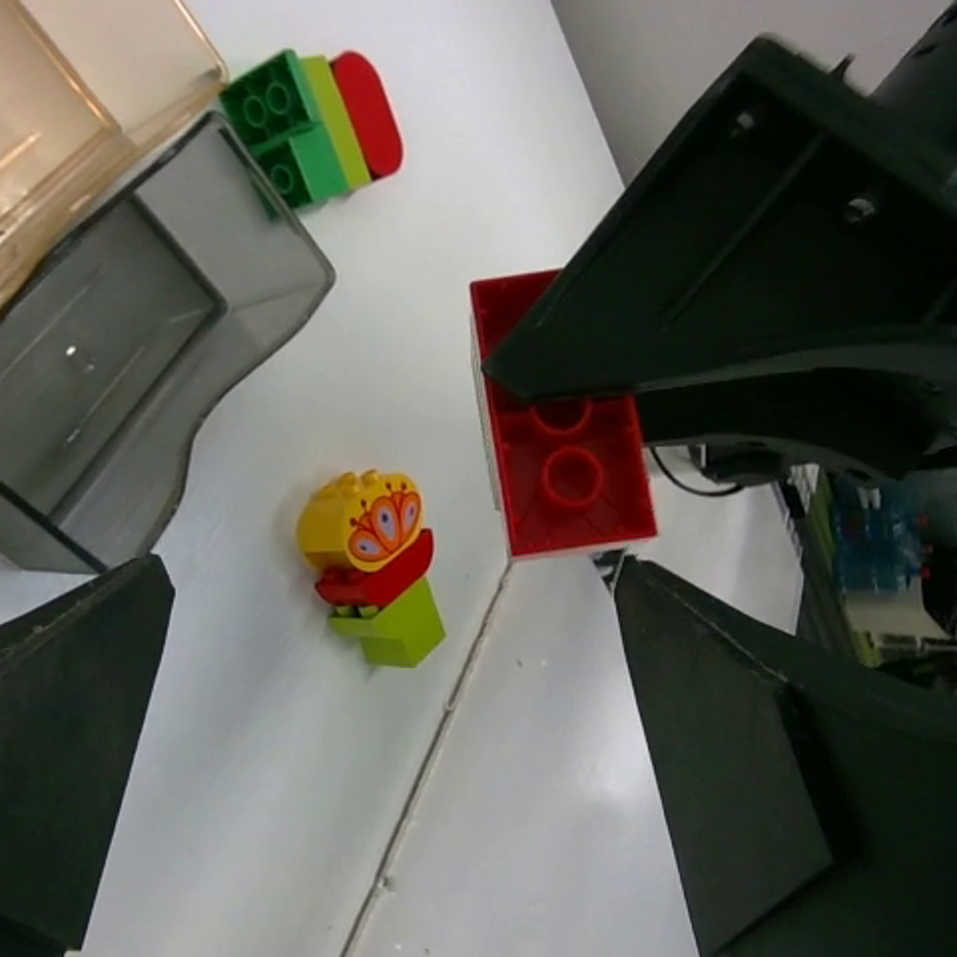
If this photo were rotated 90 degrees counterclockwise, would the green brick at (304, 168) end up nearer the top or bottom?

Bottom

Gripper yanks the green brick at (304, 168) sideways, camera view: which way does it go, right or left?

Right

